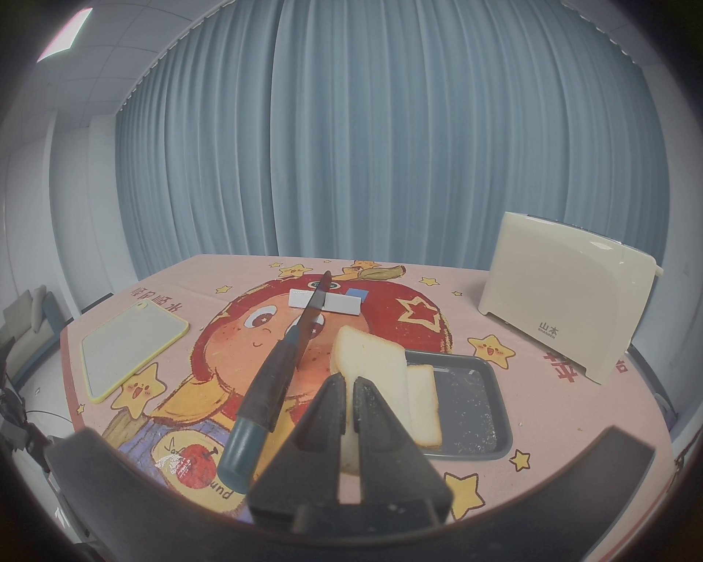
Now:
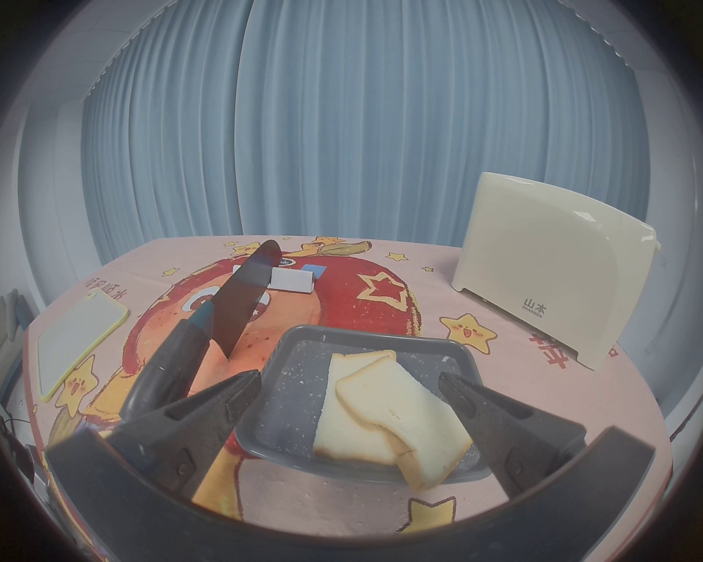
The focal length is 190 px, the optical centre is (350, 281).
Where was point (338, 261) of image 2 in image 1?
[378, 286]
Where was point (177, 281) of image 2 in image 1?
[233, 299]
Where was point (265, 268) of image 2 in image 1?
[322, 293]
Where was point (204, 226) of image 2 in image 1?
[241, 244]
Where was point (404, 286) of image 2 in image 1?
[436, 310]
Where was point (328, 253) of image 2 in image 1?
[368, 277]
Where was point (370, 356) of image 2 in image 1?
[414, 368]
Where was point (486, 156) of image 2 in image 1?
[510, 175]
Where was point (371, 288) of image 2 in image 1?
[409, 311]
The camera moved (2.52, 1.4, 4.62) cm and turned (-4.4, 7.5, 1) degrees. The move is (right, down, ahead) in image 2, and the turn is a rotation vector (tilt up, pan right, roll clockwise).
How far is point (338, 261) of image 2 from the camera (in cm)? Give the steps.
Match in image 1: (378, 286)
Lens distortion: small
With the camera's turn undone = (378, 286) rotated by (4.4, -7.5, -1) degrees = (353, 271)
Disparity in x = 353 − 338 = 15 px
Pixels from centre = 353 − 350 = 3 px
Depth = (focal length × move right − pixels from centre × move ahead) ÷ disparity = (190 × 2.52 − 3 × 4.62) ÷ 15 = (478.8 − 13.86) ÷ 15 = 464.94 ÷ 15 = 31.0 cm
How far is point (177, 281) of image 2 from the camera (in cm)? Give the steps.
Match in image 1: (233, 299)
Lens distortion: too large to triangulate
Depth ≈ 24.8 cm
